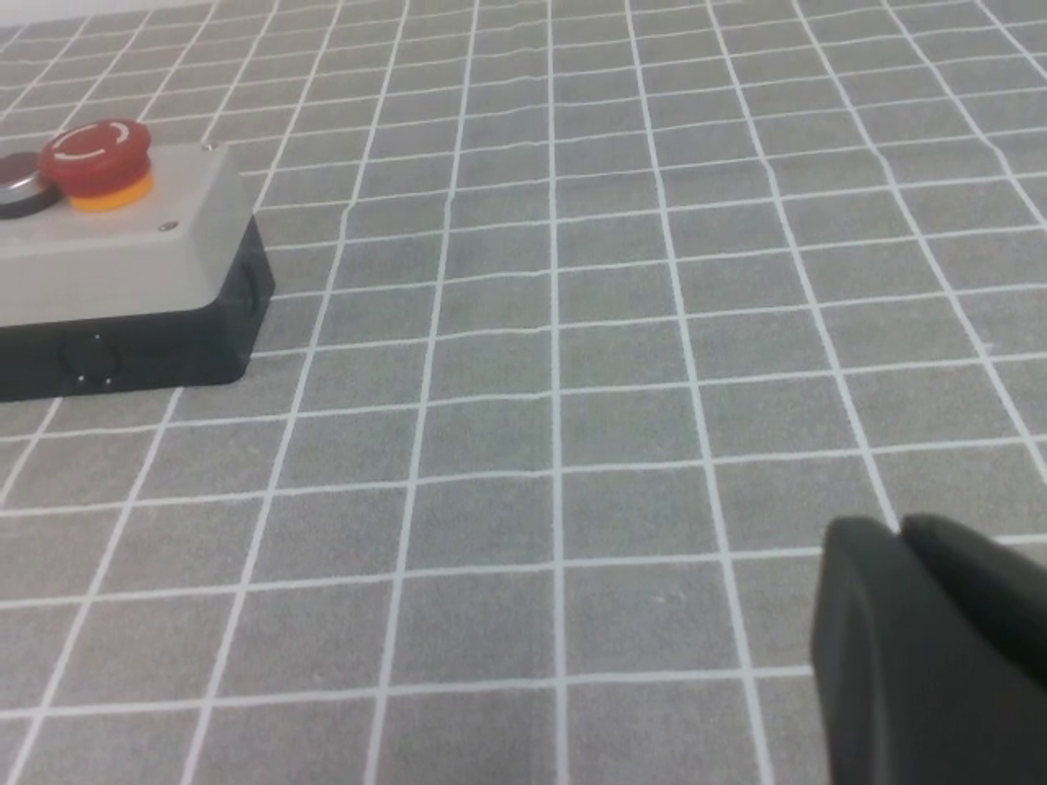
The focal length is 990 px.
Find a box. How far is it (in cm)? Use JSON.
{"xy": [115, 264], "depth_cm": 34.2}
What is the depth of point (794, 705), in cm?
24.8
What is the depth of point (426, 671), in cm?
26.9
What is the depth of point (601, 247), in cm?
41.4
